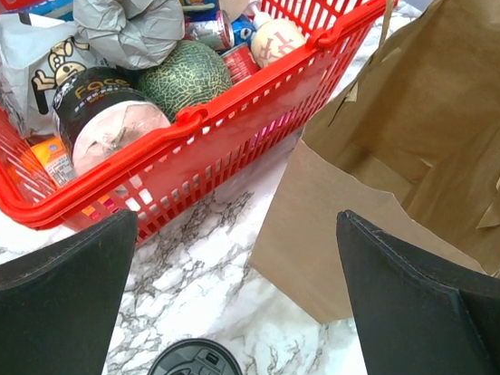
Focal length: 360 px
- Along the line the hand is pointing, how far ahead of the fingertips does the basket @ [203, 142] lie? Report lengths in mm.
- 168 mm.
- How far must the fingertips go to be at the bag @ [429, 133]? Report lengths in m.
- 0.388 m.
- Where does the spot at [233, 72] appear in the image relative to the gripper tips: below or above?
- Above.
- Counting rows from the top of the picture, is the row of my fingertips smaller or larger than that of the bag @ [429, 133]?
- Larger.
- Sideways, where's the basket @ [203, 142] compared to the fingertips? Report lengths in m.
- Left 0.040 m.
